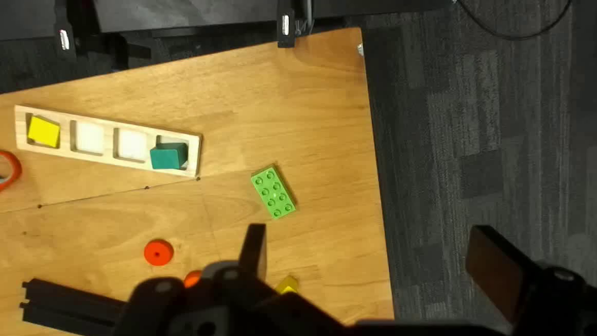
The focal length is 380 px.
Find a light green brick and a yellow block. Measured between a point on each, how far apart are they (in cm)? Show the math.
Light green brick: at (273, 191), depth ≈ 47.5 cm
Yellow block: at (44, 132), depth ≈ 45.2 cm
Gap across the image ≈ 28.2 cm
Depth gap = 47.5 − 45.2 = 2.3 cm
Distance = √(gap across the image² + depth gap²) = √(28.2² + 2.3²) = 28.3 cm
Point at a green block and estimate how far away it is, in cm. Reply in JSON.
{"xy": [168, 155], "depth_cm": 43.9}
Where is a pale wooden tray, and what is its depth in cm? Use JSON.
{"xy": [109, 139], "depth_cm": 46.3}
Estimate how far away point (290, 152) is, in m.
0.48
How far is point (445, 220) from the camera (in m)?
1.38
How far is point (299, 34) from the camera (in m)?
0.42
